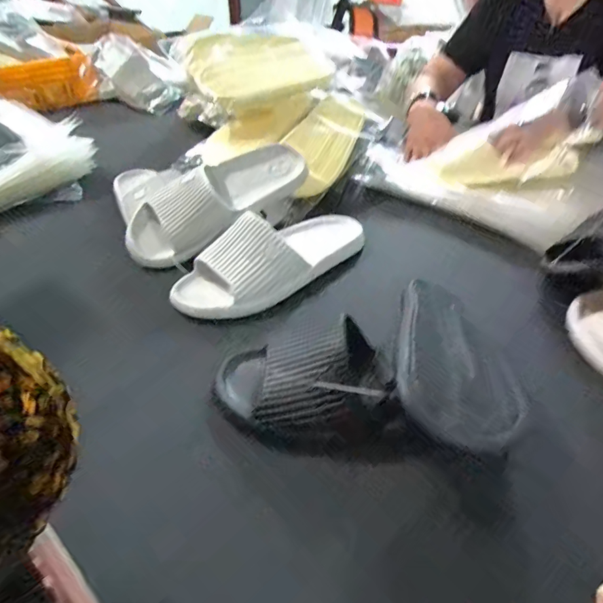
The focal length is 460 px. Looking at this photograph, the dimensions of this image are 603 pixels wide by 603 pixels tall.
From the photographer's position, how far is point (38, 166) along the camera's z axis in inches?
28.21

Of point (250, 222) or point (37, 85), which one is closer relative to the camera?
point (250, 222)

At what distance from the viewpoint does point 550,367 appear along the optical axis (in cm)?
48.9

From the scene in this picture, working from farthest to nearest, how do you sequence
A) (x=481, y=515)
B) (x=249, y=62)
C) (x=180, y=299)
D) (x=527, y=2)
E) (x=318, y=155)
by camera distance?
(x=527, y=2) → (x=249, y=62) → (x=318, y=155) → (x=180, y=299) → (x=481, y=515)

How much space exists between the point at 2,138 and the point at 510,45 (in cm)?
99.8

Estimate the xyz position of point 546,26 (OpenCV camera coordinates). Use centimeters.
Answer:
(49.4, -55.6, 92.0)

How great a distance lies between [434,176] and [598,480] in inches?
21.24

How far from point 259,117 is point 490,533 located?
691 mm

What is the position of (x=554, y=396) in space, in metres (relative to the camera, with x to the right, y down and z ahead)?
(0.259, 0.097, 0.466)

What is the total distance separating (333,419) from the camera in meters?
0.398

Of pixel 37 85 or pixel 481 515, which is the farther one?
pixel 37 85

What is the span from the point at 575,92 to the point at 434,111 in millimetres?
259

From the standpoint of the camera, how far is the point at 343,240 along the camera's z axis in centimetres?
64.4

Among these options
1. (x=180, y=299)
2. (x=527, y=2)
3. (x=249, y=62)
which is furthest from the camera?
(x=527, y=2)

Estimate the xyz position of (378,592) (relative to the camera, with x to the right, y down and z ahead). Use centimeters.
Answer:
(5.9, 22.4, 35.1)

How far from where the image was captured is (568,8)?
2.903ft

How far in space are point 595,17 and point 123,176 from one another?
36.78 inches

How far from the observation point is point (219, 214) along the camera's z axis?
633 millimetres

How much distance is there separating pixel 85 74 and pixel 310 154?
66.5cm

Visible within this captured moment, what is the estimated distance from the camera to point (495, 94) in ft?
3.371

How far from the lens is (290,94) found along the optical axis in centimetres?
79.7

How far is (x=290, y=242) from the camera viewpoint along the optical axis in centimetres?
60.8

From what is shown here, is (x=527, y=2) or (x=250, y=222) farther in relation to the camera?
(x=527, y=2)
